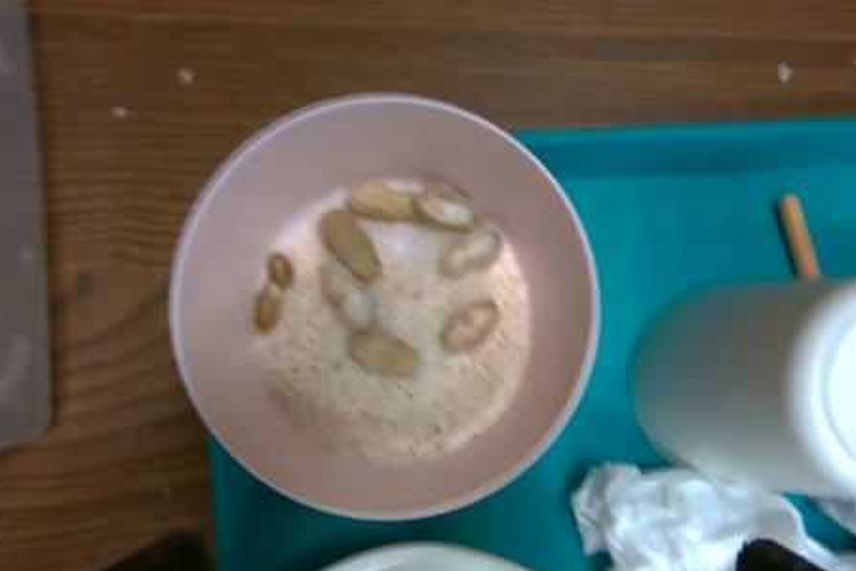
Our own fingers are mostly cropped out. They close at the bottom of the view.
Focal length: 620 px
Gripper-to-small bowl at (x=356, y=139) alignment offset, please. I need it in m. No need to be exact. Return JSON. Use signs: + is left and down.
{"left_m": 0.04, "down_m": -0.05}
The white cup — left of the gripper or not? Return JSON.
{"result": false}
How far off is the small bowl at (x=356, y=139) from whoever took this picture (m)? No need to be exact. Return JSON.
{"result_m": 0.19}
